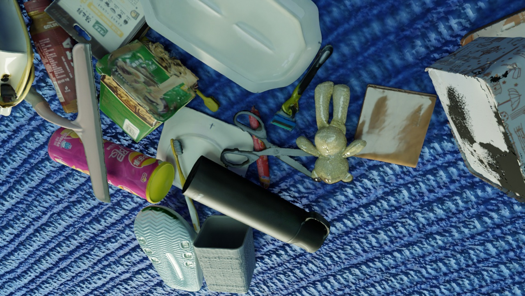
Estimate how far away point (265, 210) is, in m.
0.575
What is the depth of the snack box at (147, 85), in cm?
56.2
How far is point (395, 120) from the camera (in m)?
0.551
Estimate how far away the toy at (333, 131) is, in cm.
56.6
